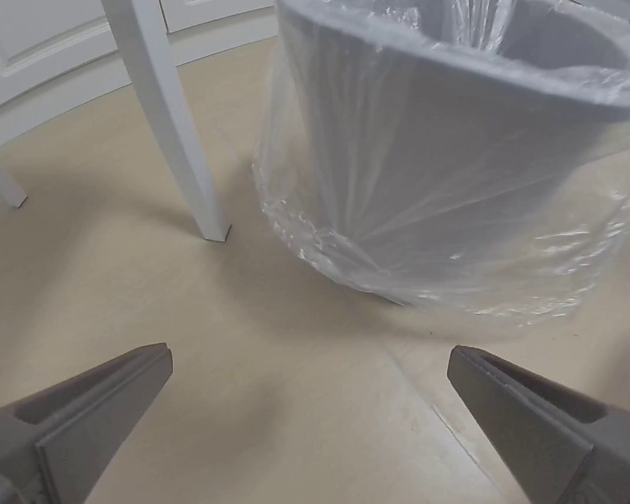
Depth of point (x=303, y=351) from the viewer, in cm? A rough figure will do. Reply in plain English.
In this image, the depth of point (x=303, y=351) is roughly 27 centimeters.
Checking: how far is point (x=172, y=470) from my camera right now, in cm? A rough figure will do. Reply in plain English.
Point (x=172, y=470) is at a depth of 22 centimeters.
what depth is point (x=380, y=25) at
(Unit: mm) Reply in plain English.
In this image, the depth of point (x=380, y=25) is roughly 90 millimeters.
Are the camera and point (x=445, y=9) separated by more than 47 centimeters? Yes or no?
no
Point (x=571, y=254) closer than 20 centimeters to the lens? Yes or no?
no
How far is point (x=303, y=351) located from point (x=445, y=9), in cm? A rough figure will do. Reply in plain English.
Between point (x=303, y=351) and point (x=445, y=9), the distance is 32 centimeters.
